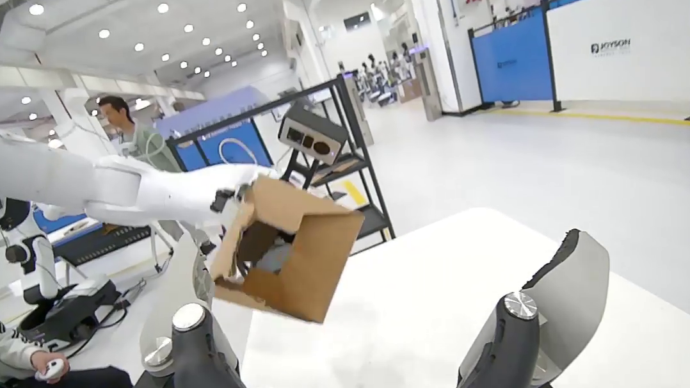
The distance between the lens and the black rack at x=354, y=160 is 143.9 cm.
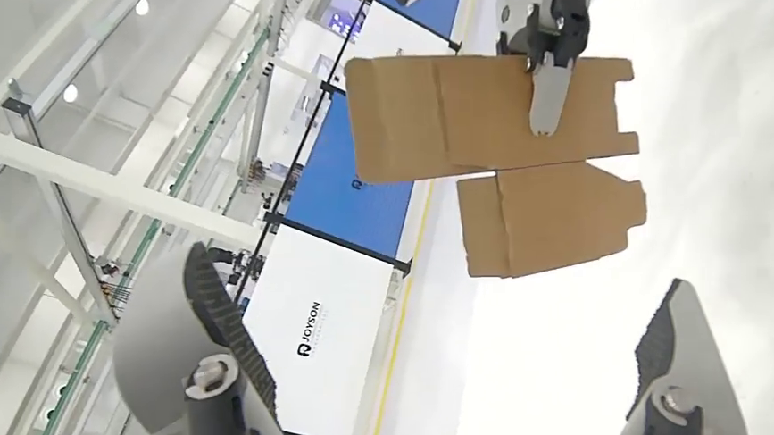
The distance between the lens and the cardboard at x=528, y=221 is 30.9 cm.
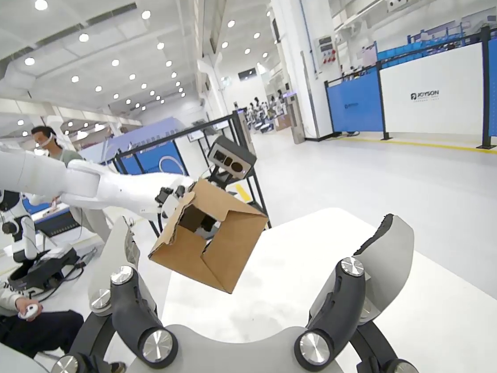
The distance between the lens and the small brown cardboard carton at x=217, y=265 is 19.5 cm.
